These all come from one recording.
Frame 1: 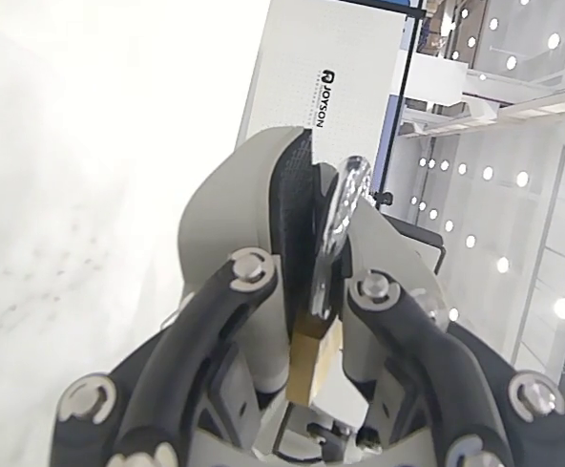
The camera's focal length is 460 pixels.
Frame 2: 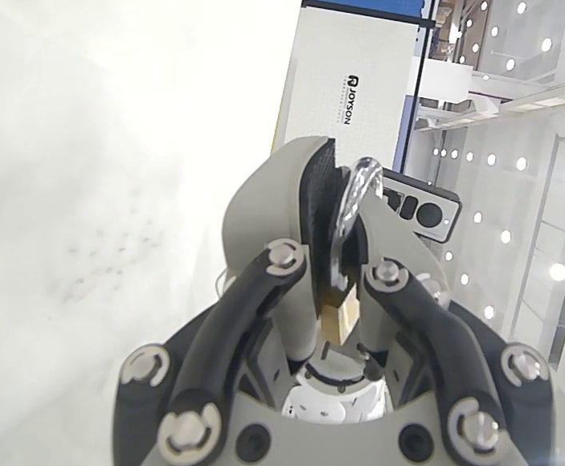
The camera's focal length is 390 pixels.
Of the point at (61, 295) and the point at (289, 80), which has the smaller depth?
The point at (61, 295).
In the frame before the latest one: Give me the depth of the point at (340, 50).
9.6 ft.
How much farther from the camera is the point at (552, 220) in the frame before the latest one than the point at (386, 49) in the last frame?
17.1 ft.
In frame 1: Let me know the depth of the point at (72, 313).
1.0 ft.
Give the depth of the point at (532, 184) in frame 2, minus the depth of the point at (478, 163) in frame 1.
-5.5 ft.
